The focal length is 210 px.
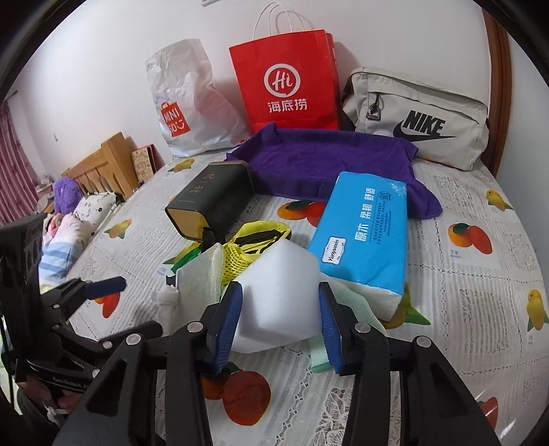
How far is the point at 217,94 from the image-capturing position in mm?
435

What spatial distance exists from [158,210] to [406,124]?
531 mm

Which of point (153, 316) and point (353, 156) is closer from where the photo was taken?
point (153, 316)

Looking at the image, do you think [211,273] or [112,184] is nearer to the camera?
[211,273]

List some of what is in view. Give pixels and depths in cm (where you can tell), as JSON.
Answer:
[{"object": "yellow mesh bag", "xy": [254, 247]}, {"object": "blue tissue pack", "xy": [364, 226], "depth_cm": 17.7}, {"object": "grey Nike pouch", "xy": [419, 117], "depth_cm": 30.4}, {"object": "purple towel", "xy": [323, 165], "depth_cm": 37.1}, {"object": "red paper bag", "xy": [285, 79], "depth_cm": 38.2}, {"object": "Miniso plastic bag", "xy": [192, 106], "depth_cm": 40.1}]

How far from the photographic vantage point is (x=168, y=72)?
34.0 centimetres

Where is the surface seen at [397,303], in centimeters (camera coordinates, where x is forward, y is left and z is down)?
(14.2, -9.4, 5.5)

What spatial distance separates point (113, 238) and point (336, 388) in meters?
0.463

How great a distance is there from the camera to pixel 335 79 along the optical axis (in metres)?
0.377

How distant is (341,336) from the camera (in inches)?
2.84

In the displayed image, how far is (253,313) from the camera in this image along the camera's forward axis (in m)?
0.114

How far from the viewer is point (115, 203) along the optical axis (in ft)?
3.261

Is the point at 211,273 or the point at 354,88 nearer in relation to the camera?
the point at 211,273

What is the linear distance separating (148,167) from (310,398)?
39.69 inches

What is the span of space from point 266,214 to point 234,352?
0.194 m

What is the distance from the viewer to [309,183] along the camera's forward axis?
0.947 feet

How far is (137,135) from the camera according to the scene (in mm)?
752

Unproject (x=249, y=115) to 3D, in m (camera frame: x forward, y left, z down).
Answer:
(0.483, 0.077, -0.306)
